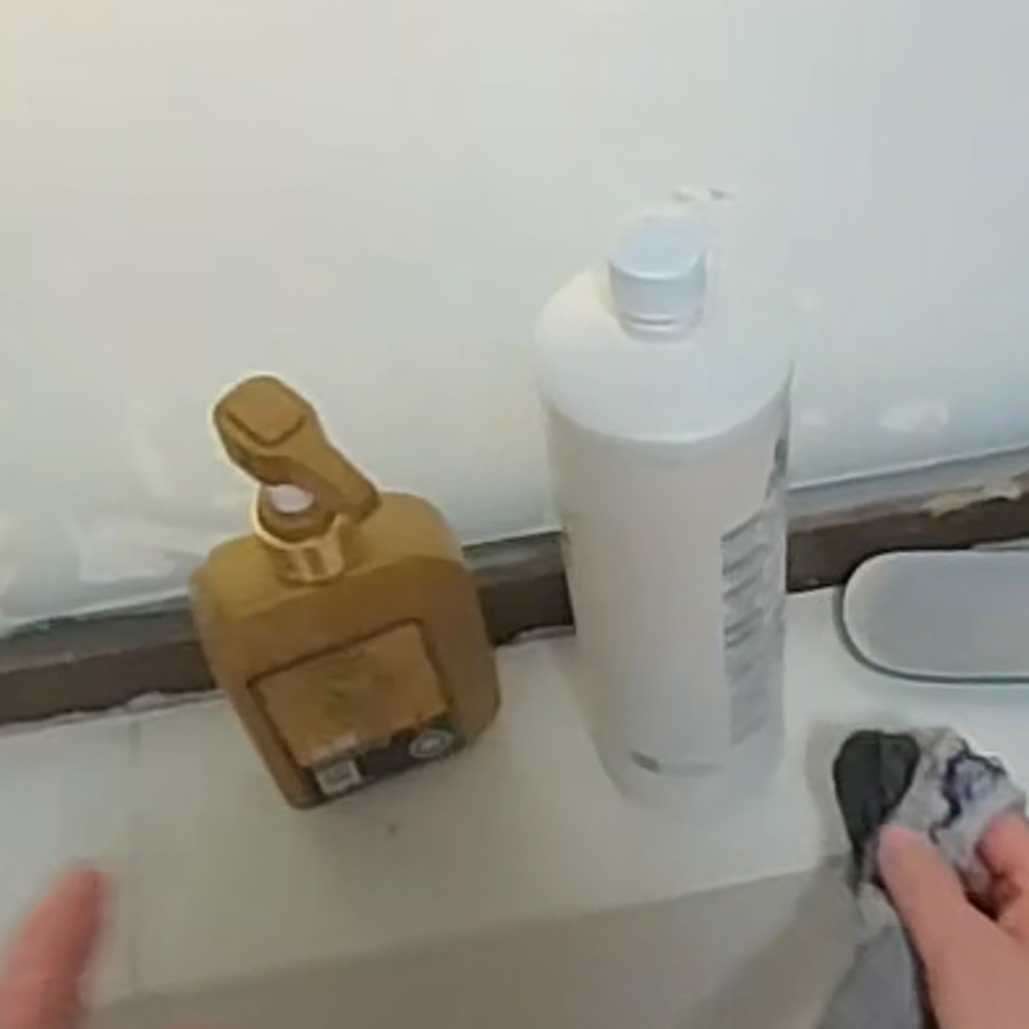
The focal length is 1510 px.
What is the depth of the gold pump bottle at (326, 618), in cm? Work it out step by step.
Edges: (243, 379), (410, 769)
True size ≈ 14.3 cm
Size in the image = sqrt((410 - 243)^2 + (769 - 379)^2) = 424 px
Depth = focal length * true size / size in the image = 1510 * 14.3 / 424 = 50.9 cm
